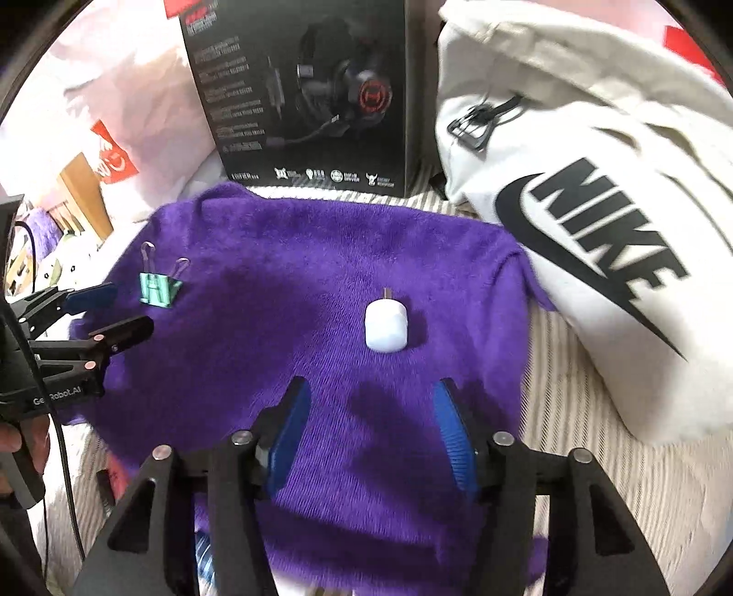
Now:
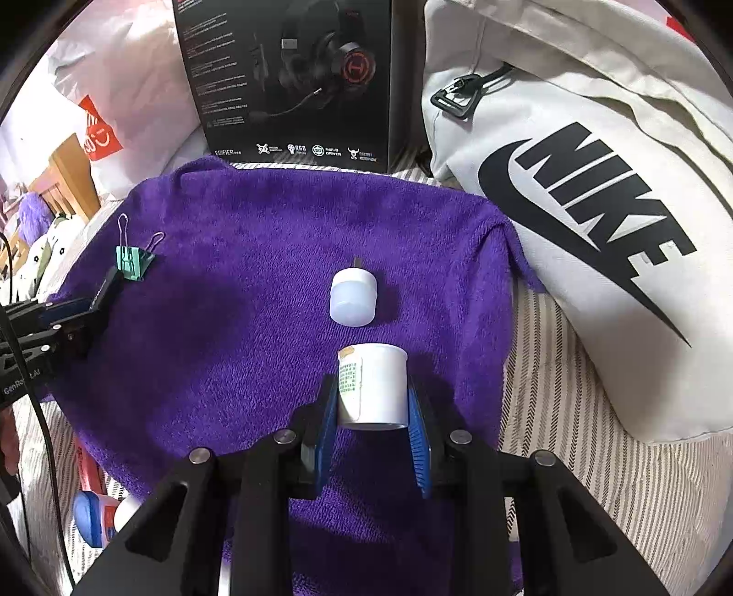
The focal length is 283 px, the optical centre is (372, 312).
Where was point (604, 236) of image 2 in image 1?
[608, 264]
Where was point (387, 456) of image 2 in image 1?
[422, 466]
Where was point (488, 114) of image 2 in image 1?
[501, 145]
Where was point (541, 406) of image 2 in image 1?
[554, 416]
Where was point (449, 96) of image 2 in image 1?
[463, 127]
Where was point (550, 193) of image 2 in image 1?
[560, 225]
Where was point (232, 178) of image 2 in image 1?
[256, 207]
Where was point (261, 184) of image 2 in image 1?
[286, 214]
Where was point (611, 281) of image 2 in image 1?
[615, 304]
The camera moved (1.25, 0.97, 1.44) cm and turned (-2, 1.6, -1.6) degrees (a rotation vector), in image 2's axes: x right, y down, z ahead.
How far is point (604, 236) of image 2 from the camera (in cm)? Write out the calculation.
Match in image 1: (608, 264)
Lens distortion: too large to triangulate
Estimated depth ≈ 9.1 cm
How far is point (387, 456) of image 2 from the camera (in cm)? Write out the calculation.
Match in image 1: (422, 466)
Lens distortion: too large to triangulate
Estimated depth ≈ 11.2 cm
